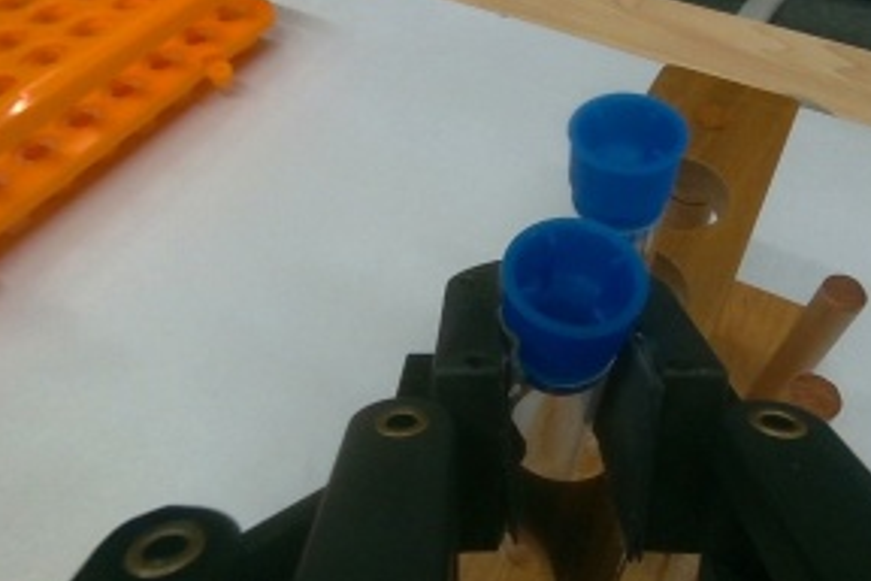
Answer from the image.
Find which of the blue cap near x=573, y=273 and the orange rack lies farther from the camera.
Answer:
the orange rack
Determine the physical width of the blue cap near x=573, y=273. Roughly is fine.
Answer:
17 millimetres
